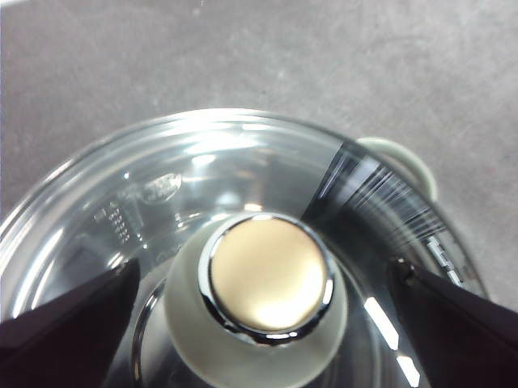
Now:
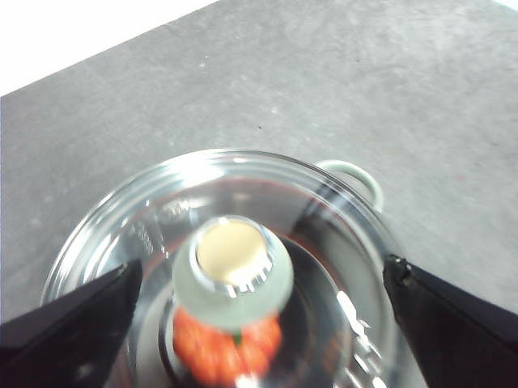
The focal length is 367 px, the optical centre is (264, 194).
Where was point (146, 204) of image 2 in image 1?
[124, 178]
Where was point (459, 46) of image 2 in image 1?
[486, 23]
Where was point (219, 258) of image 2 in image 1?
[244, 274]
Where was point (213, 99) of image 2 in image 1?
[208, 53]
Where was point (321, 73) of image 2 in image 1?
[336, 36]
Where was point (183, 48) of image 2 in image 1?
out of view
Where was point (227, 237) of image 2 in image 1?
[255, 240]
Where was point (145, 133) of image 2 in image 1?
[123, 87]
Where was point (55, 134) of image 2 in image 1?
[8, 78]
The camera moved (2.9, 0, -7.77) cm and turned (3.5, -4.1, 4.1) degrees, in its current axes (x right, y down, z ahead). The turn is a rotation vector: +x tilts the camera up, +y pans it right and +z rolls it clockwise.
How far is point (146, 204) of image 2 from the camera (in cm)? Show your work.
Same point in image 1: (124, 178)
Lens distortion: small
With the camera's turn undone = (124, 178) rotated by (-3.5, 4.1, -4.1) degrees = (153, 209)
Shift in x = 153 - 146 = 7 px, too small to triangulate
Estimated depth ≈ 28.5 cm
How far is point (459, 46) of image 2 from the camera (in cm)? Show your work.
Same point in image 1: (486, 23)
Lens distortion: small
With the camera's turn undone = (486, 23) rotated by (-3.5, 4.1, -4.1) degrees = (504, 26)
Shift in x = 504 - 459 = 45 px
Pixels from centre = 504 - 264 = 240 px
Depth = (focal length · move right - pixels from centre · move ahead) / shift = (367 · 2.9 - 240 · (-7.77)) / 45 = (1064.3 - (-1864.8)) / 45 = 2929.1 / 45 = 65.1 cm
